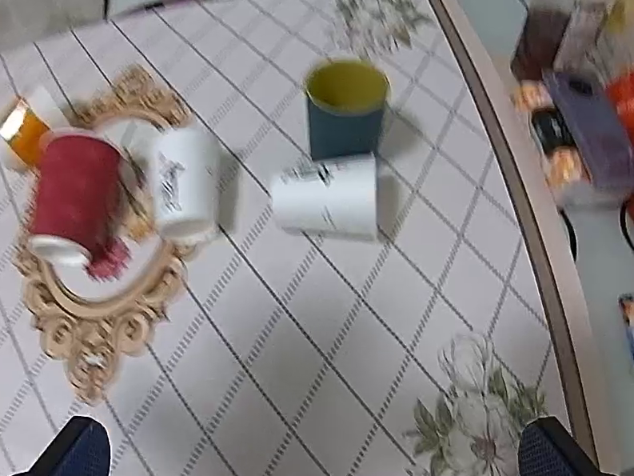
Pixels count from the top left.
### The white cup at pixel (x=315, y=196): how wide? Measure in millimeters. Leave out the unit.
61

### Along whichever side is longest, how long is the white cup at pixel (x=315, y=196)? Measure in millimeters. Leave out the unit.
91

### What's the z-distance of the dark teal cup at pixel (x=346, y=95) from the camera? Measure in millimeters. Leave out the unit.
429

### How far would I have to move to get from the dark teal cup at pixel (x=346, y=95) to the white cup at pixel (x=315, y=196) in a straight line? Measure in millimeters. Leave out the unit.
103

